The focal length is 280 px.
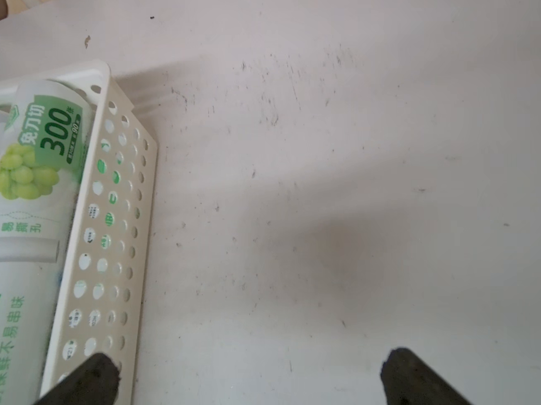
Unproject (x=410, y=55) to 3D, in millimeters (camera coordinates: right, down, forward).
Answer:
(120, -119, 261)

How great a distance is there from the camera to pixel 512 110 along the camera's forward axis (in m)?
0.233

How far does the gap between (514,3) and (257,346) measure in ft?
1.120

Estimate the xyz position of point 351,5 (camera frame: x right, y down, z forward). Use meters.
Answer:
(0.078, -0.182, 0.294)

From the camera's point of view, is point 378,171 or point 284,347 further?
point 378,171

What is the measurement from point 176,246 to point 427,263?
181 millimetres

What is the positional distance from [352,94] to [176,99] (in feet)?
0.547

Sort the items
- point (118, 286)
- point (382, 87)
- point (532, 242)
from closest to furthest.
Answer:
point (118, 286)
point (532, 242)
point (382, 87)

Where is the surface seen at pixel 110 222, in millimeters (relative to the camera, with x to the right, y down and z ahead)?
(-105, 12, 171)

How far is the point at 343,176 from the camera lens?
224 millimetres

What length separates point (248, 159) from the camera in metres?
0.240

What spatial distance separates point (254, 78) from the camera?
0.893 feet

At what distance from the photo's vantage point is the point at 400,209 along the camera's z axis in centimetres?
21.0

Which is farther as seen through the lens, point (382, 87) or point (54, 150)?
point (382, 87)

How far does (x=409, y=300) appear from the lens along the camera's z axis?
0.188 meters

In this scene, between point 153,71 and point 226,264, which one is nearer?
point 226,264

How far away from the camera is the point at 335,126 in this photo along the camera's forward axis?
24.1 centimetres

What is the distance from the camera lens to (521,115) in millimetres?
231

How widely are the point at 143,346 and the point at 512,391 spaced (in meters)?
0.230

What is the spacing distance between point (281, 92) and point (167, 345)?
220mm

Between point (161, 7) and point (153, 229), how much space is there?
0.275 meters

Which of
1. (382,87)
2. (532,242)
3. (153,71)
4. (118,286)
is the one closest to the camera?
(118,286)

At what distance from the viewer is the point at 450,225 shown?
0.203m
